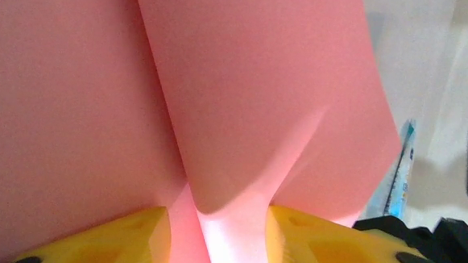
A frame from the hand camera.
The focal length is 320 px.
### Please report the up or down distance, in the wrist camera image, between the gripper's pointing line and the paper at (x=258, y=73). Answer in cm. A rough figure will do. Digits only. Use signs: + is up.
4

### Before grasping the paper at (x=258, y=73), does the gripper need to go left?
no

